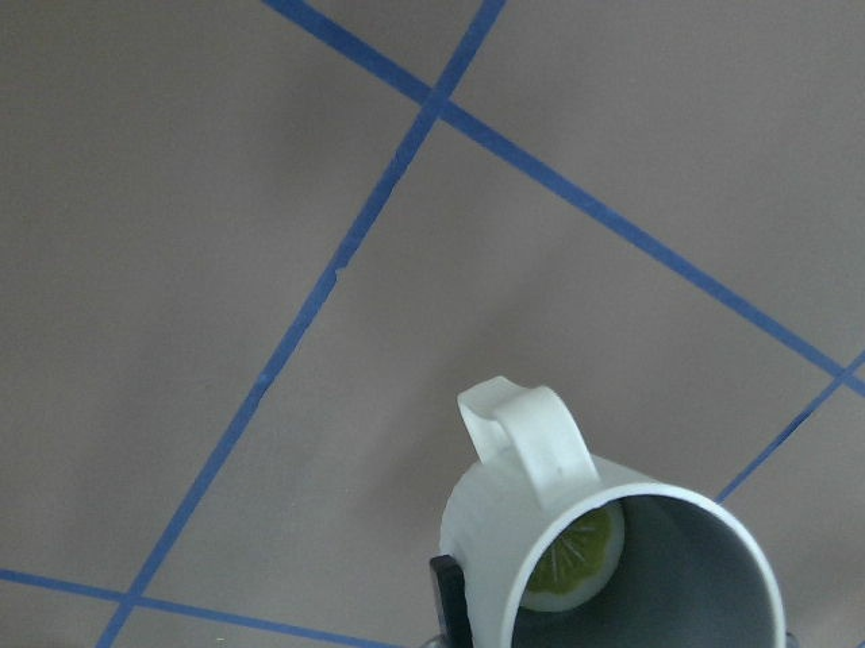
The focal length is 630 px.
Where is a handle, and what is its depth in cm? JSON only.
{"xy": [506, 415], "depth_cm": 17.3}
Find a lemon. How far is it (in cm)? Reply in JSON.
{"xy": [575, 567], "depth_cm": 21.9}
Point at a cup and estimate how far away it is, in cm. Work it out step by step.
Location: (692, 583)
Edge pixels: (445, 512), (727, 512)
Size in pixels = 727 − 445 = 282 px
Physical size ≈ 8.5 cm
Distance from the camera = focal length × physical size ÷ size in pixels = 630 × 8.5 ÷ 282 = 19.0 cm
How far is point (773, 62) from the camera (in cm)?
34.3
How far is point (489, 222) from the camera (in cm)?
35.5
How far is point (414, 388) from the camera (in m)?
0.402
